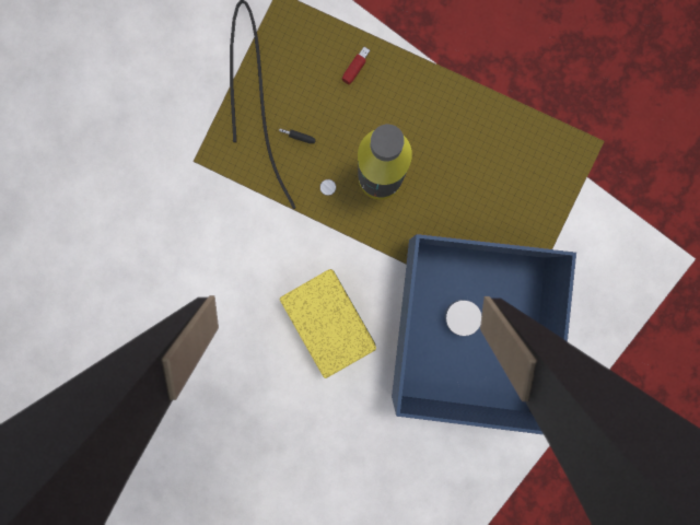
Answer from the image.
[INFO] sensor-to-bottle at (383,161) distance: 15.2 inches
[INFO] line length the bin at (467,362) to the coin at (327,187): 10.7 inches
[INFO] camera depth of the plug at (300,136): 20.0 inches
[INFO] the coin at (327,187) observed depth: 20.1 inches
